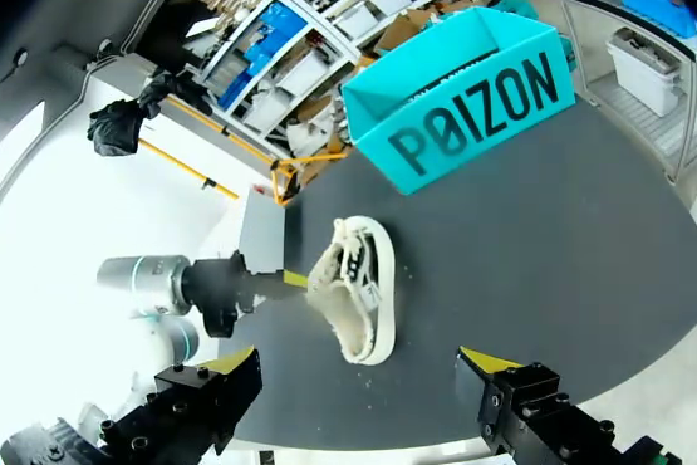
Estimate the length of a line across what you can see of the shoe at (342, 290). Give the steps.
True size ~ 12.9 cm
Endpoints: (308, 290), (393, 290)
Apparent size = 393 - 308 = 85 px
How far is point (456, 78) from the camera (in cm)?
28.9
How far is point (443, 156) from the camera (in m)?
0.41
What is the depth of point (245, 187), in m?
2.31
